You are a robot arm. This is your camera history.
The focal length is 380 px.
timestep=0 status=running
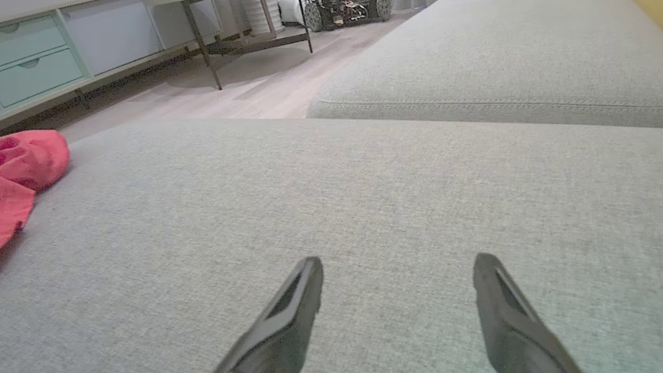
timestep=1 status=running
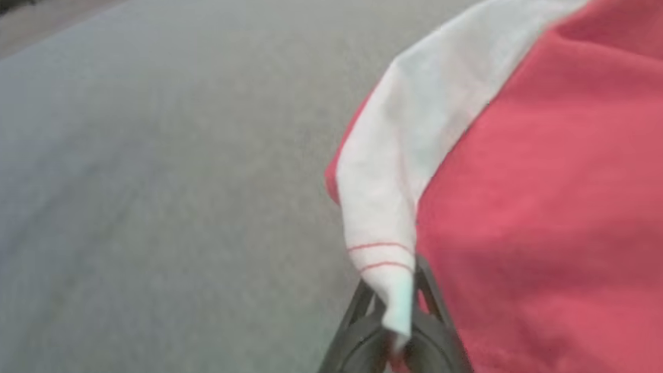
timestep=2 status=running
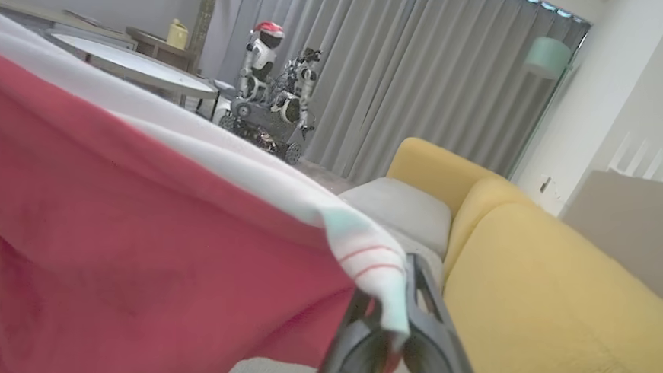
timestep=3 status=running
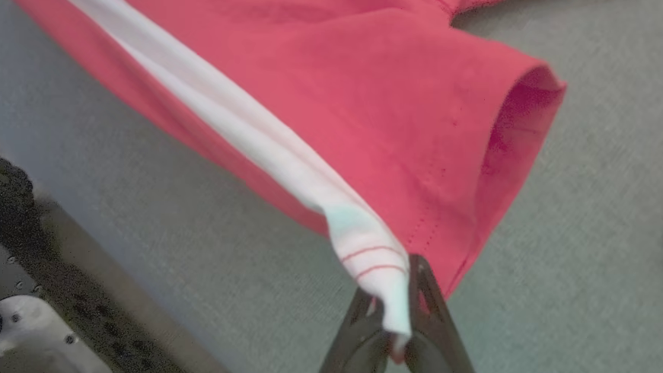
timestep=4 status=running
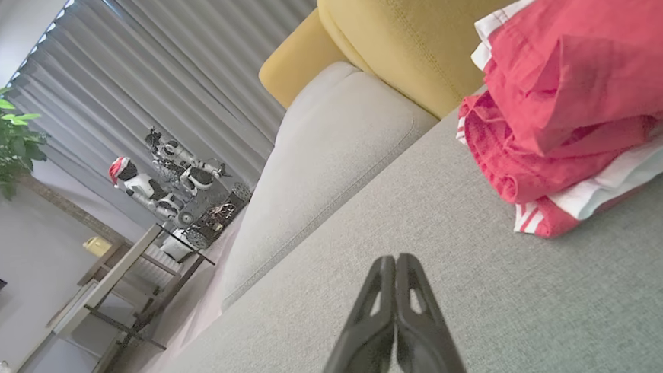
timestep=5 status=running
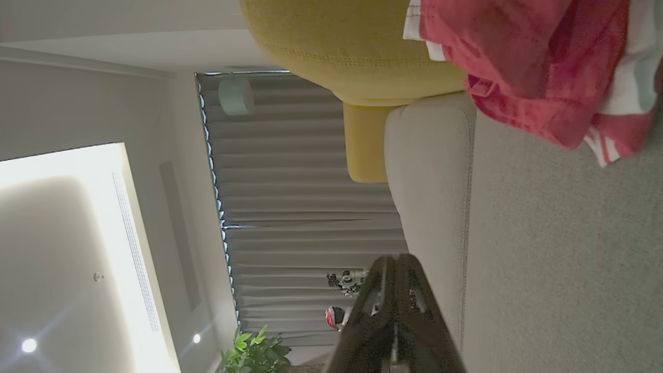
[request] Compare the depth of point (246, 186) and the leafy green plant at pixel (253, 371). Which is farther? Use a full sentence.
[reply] Of the two, point (246, 186) and the leafy green plant at pixel (253, 371), the farther is point (246, 186).
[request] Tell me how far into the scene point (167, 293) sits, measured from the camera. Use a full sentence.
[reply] In this image, the depth of point (167, 293) is roughly 3.547 meters.
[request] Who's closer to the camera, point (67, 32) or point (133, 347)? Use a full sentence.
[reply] Out of point (67, 32) and point (133, 347), closest to the camera is point (67, 32).
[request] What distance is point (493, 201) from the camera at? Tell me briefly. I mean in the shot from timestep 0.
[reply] Point (493, 201) appears at a camera distance of 0.197 meters.
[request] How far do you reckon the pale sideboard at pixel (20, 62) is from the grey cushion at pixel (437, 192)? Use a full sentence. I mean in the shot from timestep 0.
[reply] The grey cushion at pixel (437, 192) lies at a distance from the pale sideboard at pixel (20, 62) of about 2.274 meters.
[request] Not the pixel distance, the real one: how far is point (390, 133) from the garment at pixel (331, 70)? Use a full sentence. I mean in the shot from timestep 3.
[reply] The Euclidean distance from point (390, 133) to the garment at pixel (331, 70) measures 0.042 meters.
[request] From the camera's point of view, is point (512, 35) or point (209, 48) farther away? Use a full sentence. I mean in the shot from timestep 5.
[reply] Comparing point (209, 48) with point (512, 35), the object at greater depth is point (209, 48).
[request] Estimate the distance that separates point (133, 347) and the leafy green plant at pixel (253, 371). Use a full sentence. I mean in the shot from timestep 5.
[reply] Point (133, 347) and the leafy green plant at pixel (253, 371) sit about 1.050 meters from each other.
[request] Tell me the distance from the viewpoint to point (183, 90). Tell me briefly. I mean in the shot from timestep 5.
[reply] Point (183, 90) is at a depth of 3.896 meters.
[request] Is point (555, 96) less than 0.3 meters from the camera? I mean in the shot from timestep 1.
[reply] Yes
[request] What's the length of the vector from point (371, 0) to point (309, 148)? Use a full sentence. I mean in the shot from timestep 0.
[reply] Point (309, 148) lies at a distance from point (371, 0) of about 3.149 meters.
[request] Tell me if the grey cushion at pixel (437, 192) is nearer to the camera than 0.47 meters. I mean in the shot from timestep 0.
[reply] Yes
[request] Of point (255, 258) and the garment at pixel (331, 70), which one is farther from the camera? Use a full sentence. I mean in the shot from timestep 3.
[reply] When the garment at pixel (331, 70) and point (255, 258) are compared by camera distance, the farther is point (255, 258).
